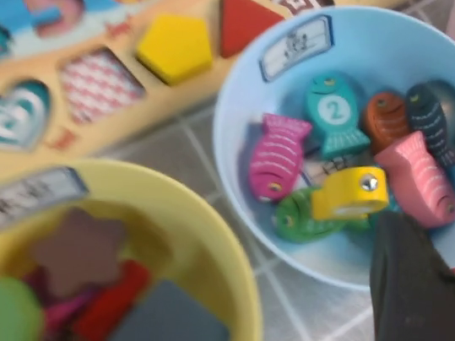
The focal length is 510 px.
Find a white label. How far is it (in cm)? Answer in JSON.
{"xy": [310, 39], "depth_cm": 23.2}
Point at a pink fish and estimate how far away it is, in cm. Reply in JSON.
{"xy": [276, 159], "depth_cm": 22.6}
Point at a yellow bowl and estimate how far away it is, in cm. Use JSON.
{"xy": [181, 239], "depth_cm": 20.7}
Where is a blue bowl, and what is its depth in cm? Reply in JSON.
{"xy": [381, 49], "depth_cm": 24.0}
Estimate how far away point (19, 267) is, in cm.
20.2
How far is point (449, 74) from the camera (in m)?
0.23
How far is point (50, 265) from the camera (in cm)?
18.8
